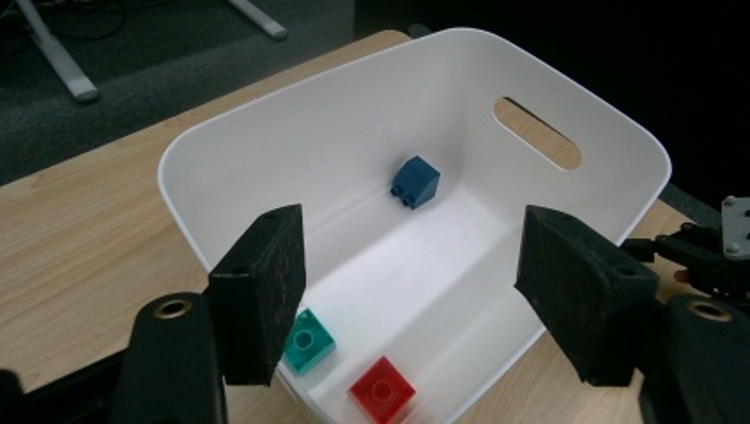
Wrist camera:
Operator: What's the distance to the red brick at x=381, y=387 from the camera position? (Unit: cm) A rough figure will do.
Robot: Maybe 26 centimeters.
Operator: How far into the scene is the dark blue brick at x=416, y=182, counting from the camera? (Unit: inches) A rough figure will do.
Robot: Looks like 14 inches.
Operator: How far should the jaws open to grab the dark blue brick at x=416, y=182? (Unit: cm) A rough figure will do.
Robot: It's about 4 centimeters across.
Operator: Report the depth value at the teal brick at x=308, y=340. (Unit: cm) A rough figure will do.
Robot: That's 27 centimeters.
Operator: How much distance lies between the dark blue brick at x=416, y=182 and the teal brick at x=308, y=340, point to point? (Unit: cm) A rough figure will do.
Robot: That's roughly 17 centimeters.
